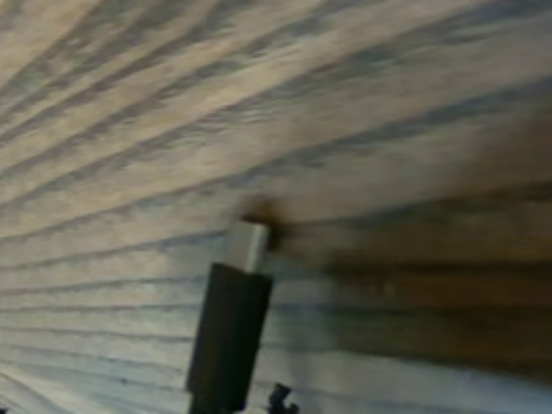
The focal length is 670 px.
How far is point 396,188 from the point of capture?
86mm

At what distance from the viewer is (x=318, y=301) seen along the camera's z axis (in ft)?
0.345

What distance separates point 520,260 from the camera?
8.2cm

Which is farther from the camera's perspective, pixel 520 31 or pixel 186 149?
pixel 186 149

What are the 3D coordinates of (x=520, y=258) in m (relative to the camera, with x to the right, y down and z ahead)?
(0.027, 0.006, 0.082)

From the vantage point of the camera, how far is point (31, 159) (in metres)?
0.134

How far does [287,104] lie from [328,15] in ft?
0.045

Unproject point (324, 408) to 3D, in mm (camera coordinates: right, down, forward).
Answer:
(8, 34, 118)

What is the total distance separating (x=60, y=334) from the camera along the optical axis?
170 millimetres

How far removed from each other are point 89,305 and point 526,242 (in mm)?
102

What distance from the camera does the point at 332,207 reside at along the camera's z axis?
94mm

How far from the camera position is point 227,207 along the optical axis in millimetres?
106

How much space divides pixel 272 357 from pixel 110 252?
40 millimetres

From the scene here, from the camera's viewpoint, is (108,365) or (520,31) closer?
(520,31)

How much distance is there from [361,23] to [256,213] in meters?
0.035

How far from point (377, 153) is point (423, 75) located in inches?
0.47

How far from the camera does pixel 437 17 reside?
7.3 centimetres

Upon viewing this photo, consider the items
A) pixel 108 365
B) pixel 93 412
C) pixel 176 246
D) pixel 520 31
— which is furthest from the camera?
pixel 93 412

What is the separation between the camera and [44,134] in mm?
126

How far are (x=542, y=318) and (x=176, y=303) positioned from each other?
2.63 inches

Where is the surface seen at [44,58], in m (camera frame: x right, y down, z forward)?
(-0.041, -0.027, 0.114)

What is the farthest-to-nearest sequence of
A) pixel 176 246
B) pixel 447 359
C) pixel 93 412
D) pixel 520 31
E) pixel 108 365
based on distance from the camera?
pixel 93 412 → pixel 108 365 → pixel 176 246 → pixel 447 359 → pixel 520 31

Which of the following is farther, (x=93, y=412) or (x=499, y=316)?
(x=93, y=412)
